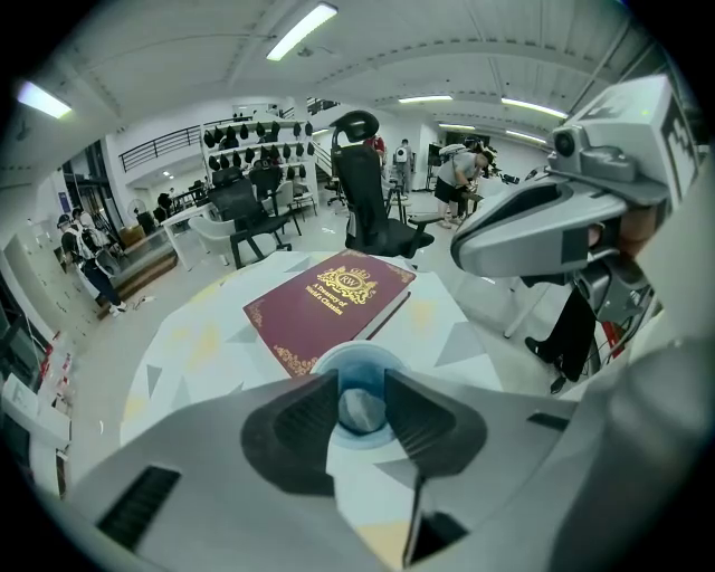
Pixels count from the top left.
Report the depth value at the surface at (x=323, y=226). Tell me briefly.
Roughly 2.6 m from the viewpoint.
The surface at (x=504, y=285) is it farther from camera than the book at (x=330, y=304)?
Yes
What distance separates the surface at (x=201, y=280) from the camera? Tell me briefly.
I'd say 1.6 m.
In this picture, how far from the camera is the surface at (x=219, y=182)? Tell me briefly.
That's 1.3 m.
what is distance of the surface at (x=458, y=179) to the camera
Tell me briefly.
Maybe 1.9 m.
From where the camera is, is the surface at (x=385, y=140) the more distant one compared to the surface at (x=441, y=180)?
Yes
